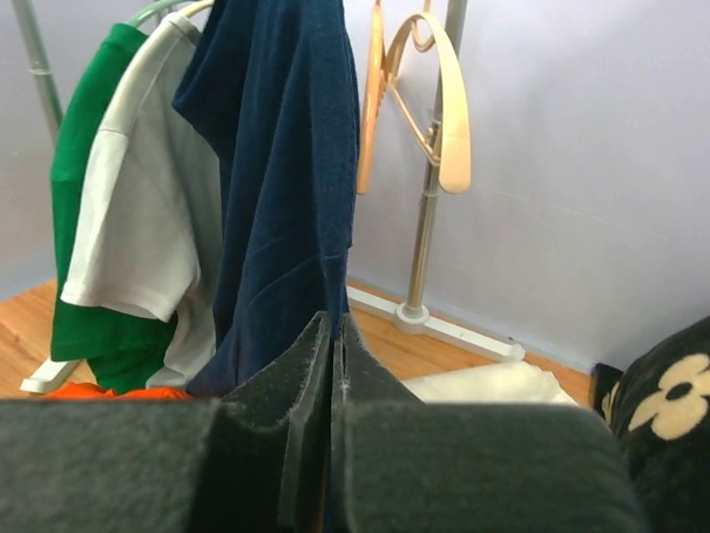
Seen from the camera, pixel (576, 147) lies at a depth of 62.1 centimeters.
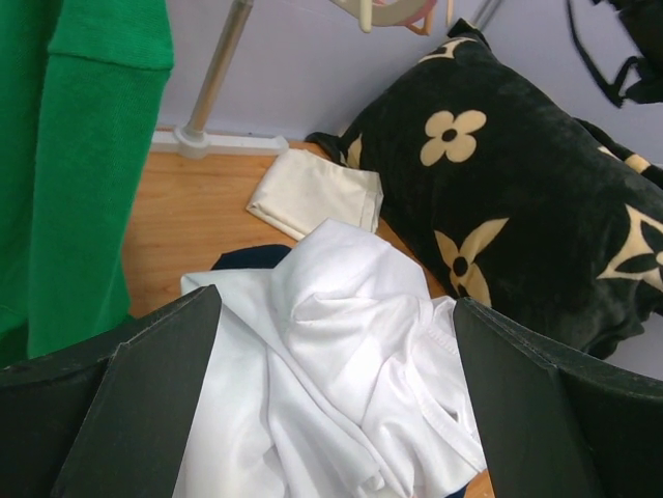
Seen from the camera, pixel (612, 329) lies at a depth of 58.0 centimeters.
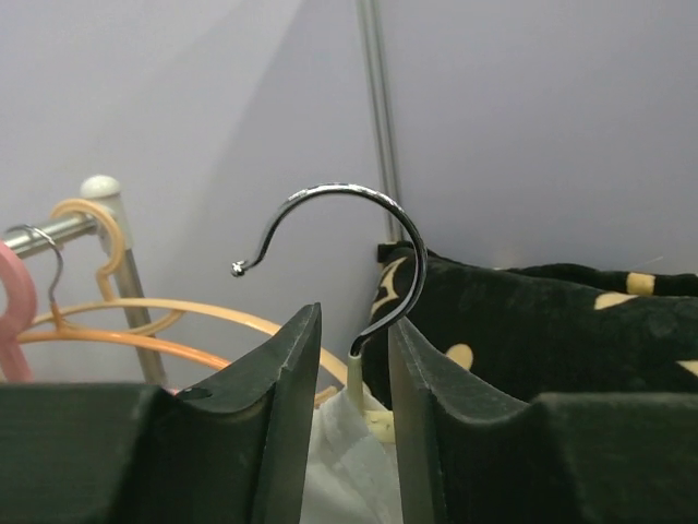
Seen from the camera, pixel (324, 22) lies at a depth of 71.6 centimeters.
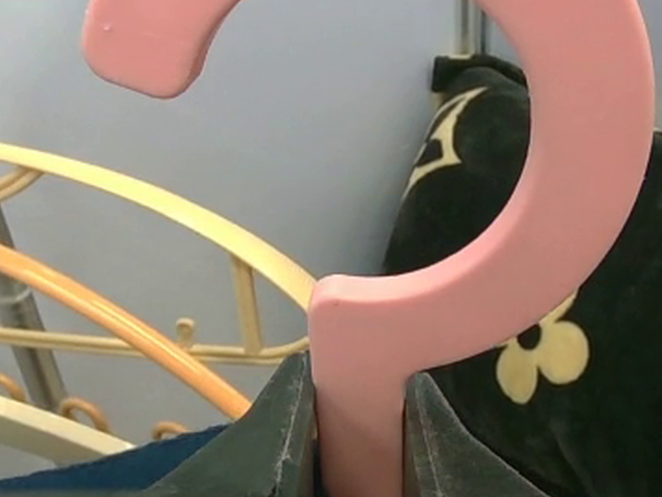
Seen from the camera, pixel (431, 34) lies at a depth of 79.4 centimeters.
